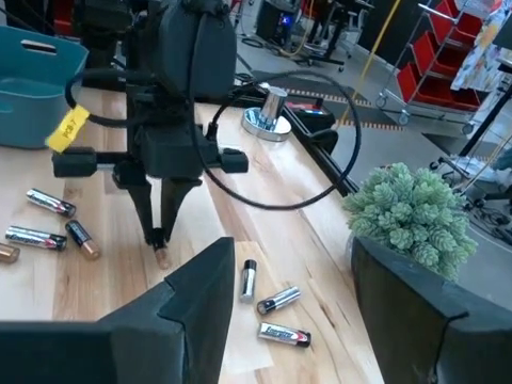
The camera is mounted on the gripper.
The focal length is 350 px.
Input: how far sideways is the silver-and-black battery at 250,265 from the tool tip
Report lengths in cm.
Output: Best guess: 2.1 centimetres left.
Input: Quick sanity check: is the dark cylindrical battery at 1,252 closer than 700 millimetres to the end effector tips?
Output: yep
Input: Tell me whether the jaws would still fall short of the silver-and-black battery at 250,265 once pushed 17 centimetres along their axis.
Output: yep
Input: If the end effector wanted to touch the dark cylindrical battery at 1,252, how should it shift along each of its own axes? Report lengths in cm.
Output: It's 23.5 centimetres left, 9.6 centimetres down and 16.2 centimetres forward in the gripper's frame.
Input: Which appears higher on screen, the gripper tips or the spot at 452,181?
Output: The spot at 452,181 is higher in the picture.
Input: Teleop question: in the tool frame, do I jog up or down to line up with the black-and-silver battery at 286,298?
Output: In the tool frame, the vertical direction toward the black-and-silver battery at 286,298 is down.
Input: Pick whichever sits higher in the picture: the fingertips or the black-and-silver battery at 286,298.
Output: In the picture, the fingertips appear higher than the black-and-silver battery at 286,298.
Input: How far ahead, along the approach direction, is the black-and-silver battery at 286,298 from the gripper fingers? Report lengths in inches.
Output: 7.7 inches from the fingertips.
